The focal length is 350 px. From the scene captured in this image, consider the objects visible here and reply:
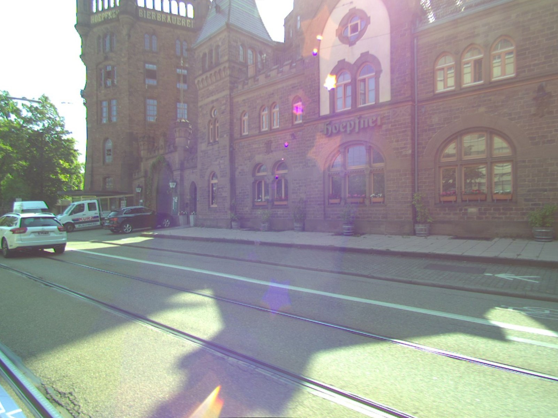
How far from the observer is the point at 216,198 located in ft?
69.9

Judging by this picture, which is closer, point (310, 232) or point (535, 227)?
point (535, 227)

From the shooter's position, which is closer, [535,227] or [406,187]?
[535,227]

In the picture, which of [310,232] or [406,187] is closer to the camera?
[406,187]

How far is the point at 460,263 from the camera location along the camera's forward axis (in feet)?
30.1

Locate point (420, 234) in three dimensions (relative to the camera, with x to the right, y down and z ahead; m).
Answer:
(5.31, 0.94, 13.41)

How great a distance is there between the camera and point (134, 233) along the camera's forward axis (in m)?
21.8

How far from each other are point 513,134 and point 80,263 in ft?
47.8

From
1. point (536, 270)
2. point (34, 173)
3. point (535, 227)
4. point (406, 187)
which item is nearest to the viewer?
point (536, 270)

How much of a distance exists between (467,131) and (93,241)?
18.0 meters

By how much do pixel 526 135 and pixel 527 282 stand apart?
680cm

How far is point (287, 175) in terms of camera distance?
18156mm

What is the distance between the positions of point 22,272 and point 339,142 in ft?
41.0

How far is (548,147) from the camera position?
38.0 ft

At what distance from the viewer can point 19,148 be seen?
50.7m

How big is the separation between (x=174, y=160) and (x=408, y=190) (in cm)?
1805

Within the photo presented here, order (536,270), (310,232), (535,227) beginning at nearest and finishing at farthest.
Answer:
(536,270)
(535,227)
(310,232)

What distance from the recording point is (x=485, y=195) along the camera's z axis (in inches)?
502

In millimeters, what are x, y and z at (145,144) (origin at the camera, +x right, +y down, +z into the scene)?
(-11580, -5482, 29692)

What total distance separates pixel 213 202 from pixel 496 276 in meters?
17.0

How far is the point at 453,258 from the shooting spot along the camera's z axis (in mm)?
9523

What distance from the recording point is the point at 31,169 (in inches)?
2124

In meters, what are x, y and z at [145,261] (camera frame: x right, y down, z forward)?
(-4.09, 1.56, 10.48)
